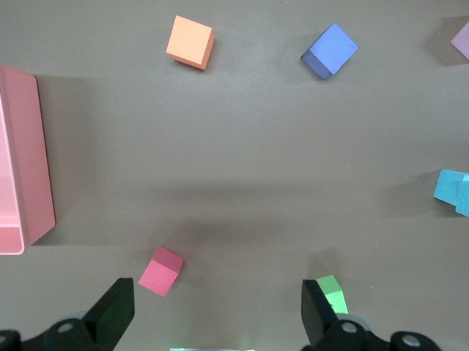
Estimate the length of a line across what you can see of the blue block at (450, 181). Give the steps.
Physical size ≈ 6.0 cm
Endpoints: (444, 200), (455, 171)
Size in pixels = √((455 - 444)² + (200 - 171)²) = 31 px
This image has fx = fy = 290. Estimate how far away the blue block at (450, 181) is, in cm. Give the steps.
Distance from the camera = focal length · physical size / size in pixels = 290 · 6.0 / 31 = 56.1 cm
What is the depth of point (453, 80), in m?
0.53
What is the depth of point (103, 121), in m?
0.54
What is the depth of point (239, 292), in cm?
61.8
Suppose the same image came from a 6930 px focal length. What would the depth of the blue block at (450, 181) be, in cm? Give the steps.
Distance from the camera = focal length · physical size / size in pixels = 6930 · 6.0 / 31 = 1341.3 cm
